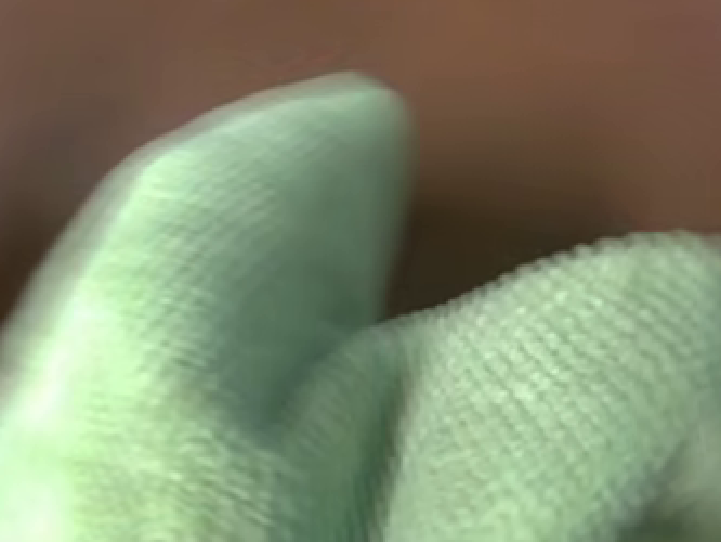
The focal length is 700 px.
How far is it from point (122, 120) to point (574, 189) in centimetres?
18.3

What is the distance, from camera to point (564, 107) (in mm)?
279

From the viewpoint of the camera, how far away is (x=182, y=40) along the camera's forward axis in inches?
11.61

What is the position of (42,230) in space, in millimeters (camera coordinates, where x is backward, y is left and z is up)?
(-279, 128, 16)

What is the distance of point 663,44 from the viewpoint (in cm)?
28.2

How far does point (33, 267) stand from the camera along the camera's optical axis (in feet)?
0.906

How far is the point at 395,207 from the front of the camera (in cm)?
27.2

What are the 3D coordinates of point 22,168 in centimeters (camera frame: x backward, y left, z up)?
(-28.6, 13.9, 4.2)

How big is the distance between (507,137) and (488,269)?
54mm

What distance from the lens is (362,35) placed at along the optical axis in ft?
0.954

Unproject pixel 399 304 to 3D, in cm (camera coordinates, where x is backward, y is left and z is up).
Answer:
(-26.5, -1.5, -1.3)

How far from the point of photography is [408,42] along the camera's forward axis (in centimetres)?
28.9

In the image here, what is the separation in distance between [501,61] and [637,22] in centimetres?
5.7

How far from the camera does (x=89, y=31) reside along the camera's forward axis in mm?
299

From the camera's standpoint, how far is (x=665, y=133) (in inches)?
10.78

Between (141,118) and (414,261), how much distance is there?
0.127 meters

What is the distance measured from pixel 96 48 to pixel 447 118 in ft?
0.494
